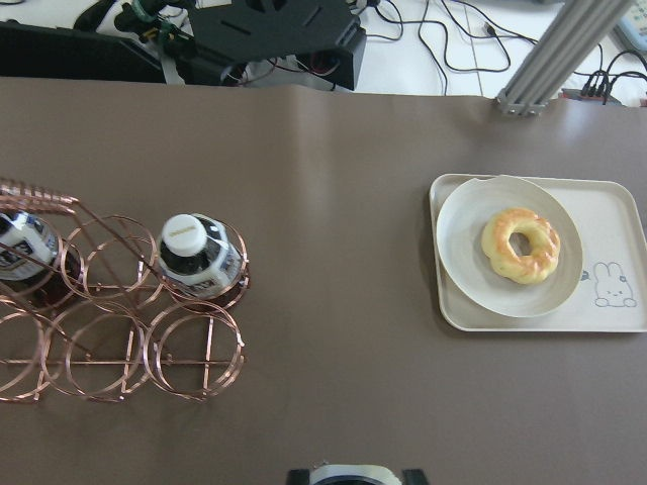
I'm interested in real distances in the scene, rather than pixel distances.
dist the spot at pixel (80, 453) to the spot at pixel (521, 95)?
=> around 28.1 in
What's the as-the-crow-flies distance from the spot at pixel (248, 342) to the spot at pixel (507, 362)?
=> around 12.5 in
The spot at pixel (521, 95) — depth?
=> around 26.6 in
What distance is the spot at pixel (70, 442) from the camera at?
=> around 19.3 in
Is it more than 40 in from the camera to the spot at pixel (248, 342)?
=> no
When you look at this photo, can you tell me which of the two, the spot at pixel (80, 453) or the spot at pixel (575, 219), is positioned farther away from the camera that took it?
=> the spot at pixel (575, 219)
